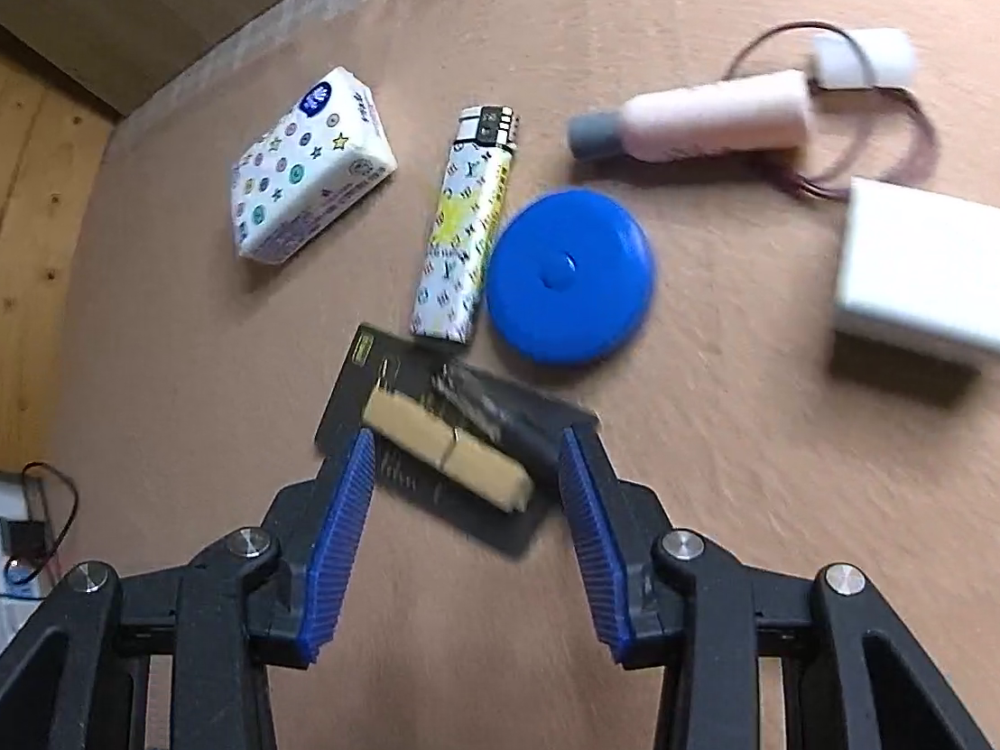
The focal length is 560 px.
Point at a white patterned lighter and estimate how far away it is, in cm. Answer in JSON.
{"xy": [461, 231], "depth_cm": 17.9}
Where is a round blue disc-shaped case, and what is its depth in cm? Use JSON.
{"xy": [570, 277], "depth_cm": 15.1}
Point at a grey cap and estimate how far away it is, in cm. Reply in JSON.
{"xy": [596, 136], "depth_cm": 15.6}
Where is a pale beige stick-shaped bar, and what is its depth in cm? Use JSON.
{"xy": [449, 456], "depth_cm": 15.8}
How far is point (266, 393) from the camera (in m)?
0.230
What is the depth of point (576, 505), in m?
0.099
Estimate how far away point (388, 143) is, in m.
0.224
